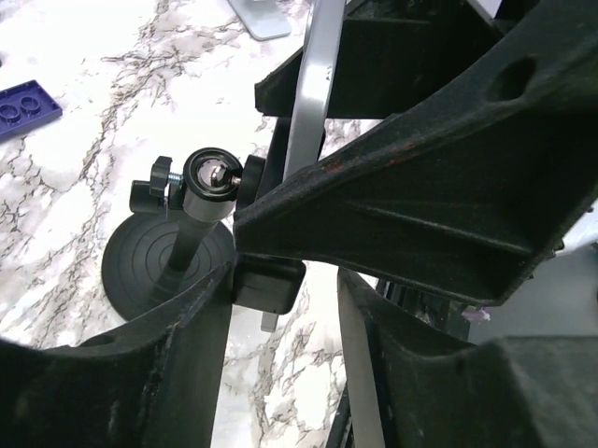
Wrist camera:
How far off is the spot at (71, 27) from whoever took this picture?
It's about 0.339 m away.
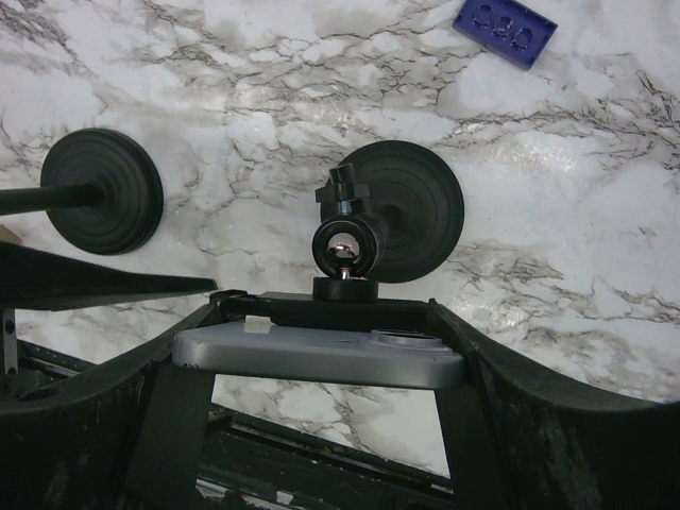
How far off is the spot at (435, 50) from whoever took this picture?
It's about 0.308 m away.
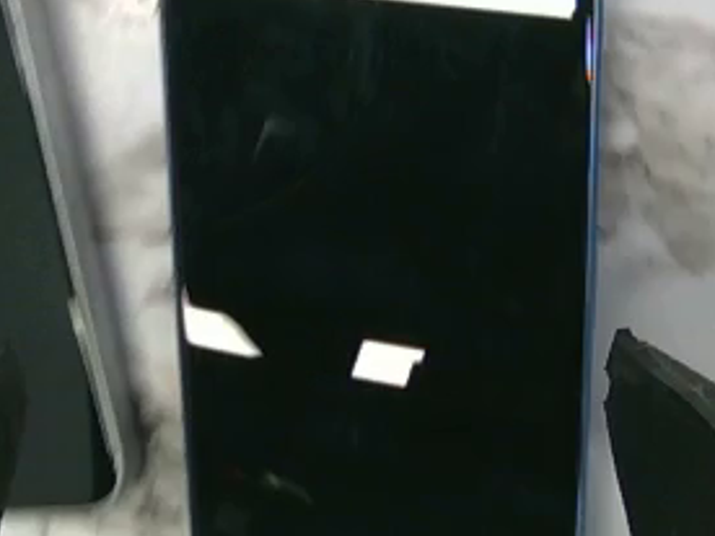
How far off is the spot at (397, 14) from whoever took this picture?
It's about 0.157 m away.
